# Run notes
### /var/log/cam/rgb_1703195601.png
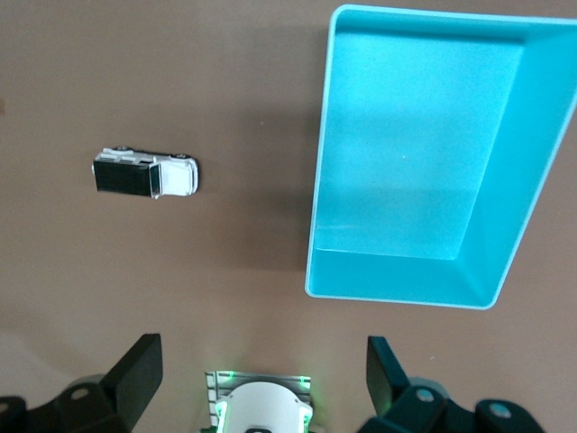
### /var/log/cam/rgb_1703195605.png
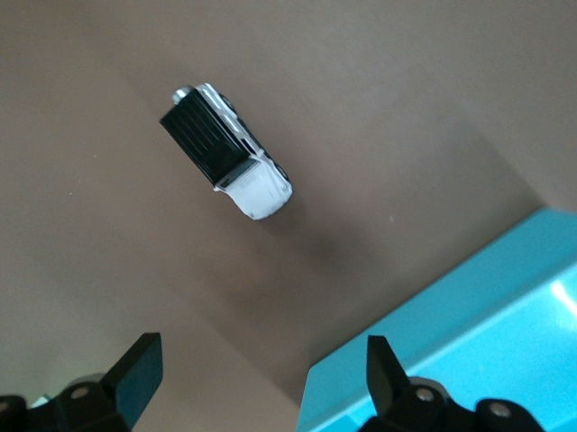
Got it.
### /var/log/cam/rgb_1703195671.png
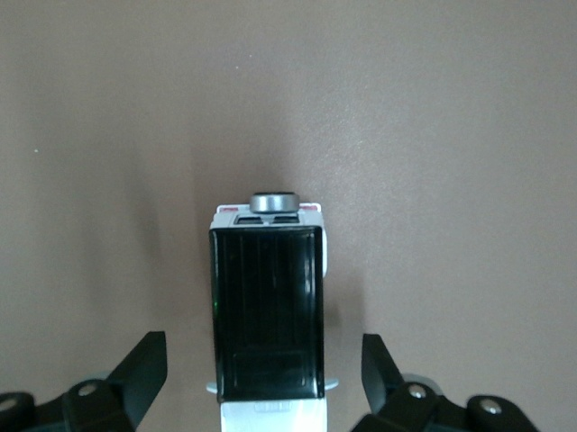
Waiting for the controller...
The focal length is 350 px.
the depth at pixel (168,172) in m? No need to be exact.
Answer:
0.18
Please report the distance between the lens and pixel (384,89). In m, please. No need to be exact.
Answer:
0.18
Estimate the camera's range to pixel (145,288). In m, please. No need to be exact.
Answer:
0.18
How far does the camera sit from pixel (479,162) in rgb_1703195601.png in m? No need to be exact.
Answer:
0.46
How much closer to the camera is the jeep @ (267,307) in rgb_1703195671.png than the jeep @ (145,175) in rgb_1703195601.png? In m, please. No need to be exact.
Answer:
0.30
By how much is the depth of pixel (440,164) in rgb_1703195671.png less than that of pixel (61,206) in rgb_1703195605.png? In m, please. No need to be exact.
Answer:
0.18
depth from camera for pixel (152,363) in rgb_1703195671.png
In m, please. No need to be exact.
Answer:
0.13
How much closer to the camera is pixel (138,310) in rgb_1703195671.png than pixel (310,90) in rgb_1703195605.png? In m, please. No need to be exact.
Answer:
0.13
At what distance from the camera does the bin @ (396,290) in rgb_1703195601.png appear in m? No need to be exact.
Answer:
0.46
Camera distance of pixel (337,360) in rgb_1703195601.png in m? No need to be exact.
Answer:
0.62
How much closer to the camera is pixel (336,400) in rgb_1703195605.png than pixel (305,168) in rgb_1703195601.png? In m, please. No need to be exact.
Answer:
0.17
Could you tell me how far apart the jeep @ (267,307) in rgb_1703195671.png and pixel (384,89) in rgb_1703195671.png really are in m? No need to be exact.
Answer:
0.12
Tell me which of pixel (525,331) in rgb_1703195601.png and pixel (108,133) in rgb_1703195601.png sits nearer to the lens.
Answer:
pixel (108,133) in rgb_1703195601.png
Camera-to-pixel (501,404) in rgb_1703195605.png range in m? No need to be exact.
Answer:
0.10
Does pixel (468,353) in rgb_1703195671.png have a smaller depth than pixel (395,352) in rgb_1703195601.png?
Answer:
Yes
